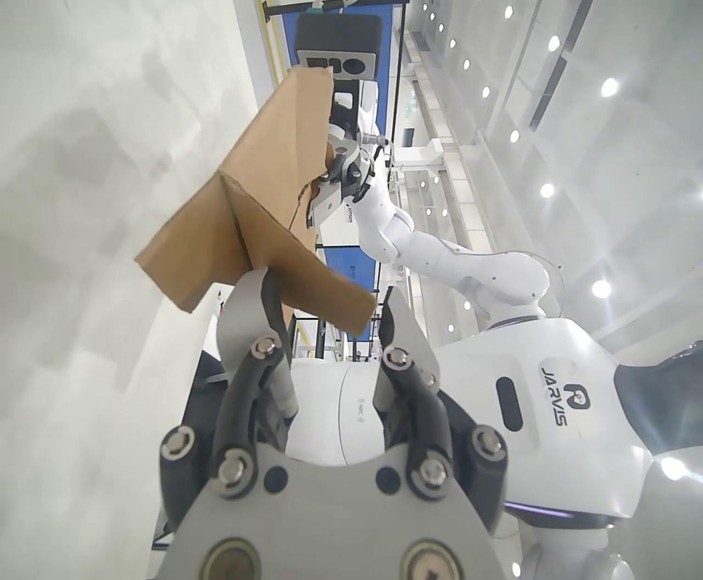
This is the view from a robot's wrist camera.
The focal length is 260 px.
dist pixel (269, 22) to pixel (206, 391), in cm? Just the number.

294

Could you work out the distance between pixel (506, 130) and pixel (550, 202), in cm? Just the number.

166

Tell me how far into the scene pixel (506, 130) sits, measured from the camera. [cm] Just the number.

457

How far into the scene is pixel (550, 202), counting from the camera, in cm? Just the number.

398

I'd like the distance from the camera to pixel (595, 131). [cm] Just the number.

314

What's the camera depth reading for pixel (206, 391), in cm? Just the number.

74

Distance from pixel (595, 131) to pixel (485, 317), in cm? Just the number.

459

Please tell me whether pixel (55, 173) or pixel (485, 317) is farther from the camera.

pixel (485, 317)

